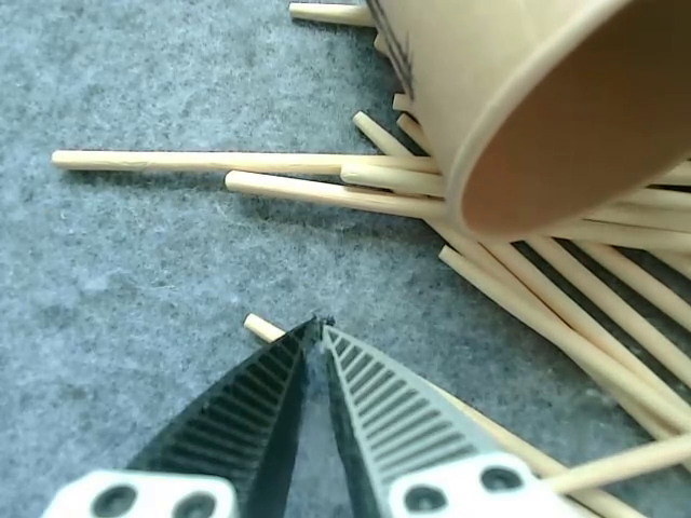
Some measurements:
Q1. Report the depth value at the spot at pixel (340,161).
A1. 134 millimetres

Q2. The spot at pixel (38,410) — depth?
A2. 141 millimetres

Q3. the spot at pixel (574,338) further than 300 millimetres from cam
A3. nope

